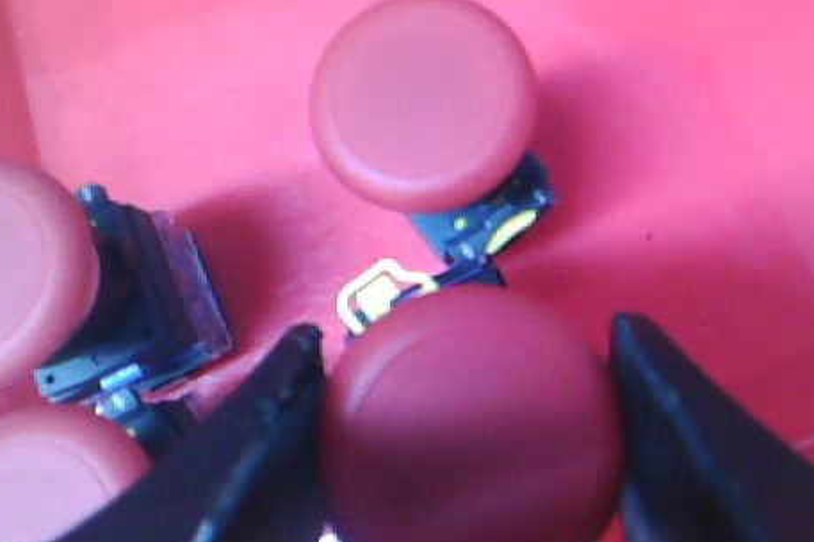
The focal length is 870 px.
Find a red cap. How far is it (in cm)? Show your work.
Pixel: (423, 93)
Edge pixels: (310, 102), (535, 102)
Apparent span = 535 − 310 = 225 px
Actual span ≈ 3.7 cm
Distance = focal length × actual span ÷ apparent span = 870 × 3.7 ÷ 225 = 14.3 cm
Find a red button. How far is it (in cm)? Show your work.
Pixel: (471, 455)
Edge pixels: (321, 441), (620, 441)
Apparent span = 620 − 321 = 299 px
Actual span ≈ 2.8 cm
Distance = focal length × actual span ÷ apparent span = 870 × 2.8 ÷ 299 = 8.1 cm
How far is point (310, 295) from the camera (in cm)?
21.2
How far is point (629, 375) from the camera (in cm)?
9.6
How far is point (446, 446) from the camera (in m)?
0.09
